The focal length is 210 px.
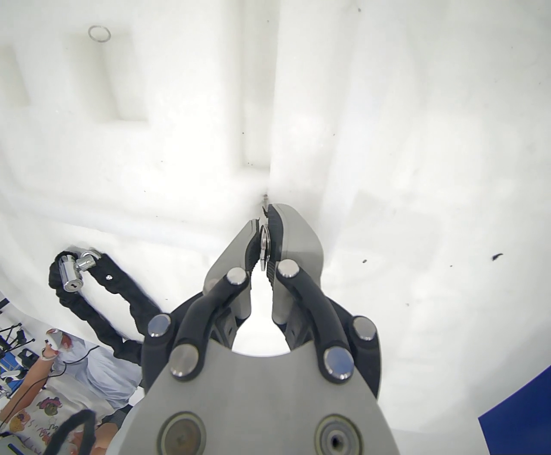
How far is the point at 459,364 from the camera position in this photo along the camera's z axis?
205mm

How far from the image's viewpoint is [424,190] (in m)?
0.13

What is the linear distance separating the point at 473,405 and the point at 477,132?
0.37 m

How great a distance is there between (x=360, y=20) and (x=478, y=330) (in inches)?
10.59

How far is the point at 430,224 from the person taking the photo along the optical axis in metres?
0.14

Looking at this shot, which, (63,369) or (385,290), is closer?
(385,290)

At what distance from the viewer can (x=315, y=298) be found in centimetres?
7.3

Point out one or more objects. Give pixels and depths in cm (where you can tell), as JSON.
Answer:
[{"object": "small metal ring", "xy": [99, 34]}, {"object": "key", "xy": [264, 243], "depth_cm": 11.6}, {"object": "keyhole", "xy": [76, 285], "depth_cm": 23.2}]

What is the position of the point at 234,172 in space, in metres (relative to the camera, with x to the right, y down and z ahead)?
(-0.026, -0.036, 0.152)

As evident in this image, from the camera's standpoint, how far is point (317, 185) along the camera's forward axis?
0.478 ft

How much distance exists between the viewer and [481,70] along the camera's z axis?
0.09 m

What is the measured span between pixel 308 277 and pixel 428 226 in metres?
0.12

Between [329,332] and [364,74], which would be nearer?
[329,332]

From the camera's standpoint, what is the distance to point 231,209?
6.66 inches

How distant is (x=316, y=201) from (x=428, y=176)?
0.243ft

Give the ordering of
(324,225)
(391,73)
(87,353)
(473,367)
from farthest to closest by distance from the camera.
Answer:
(87,353)
(473,367)
(324,225)
(391,73)

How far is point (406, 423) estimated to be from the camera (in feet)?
0.98

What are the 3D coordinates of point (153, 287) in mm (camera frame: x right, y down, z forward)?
(-148, 86, 260)
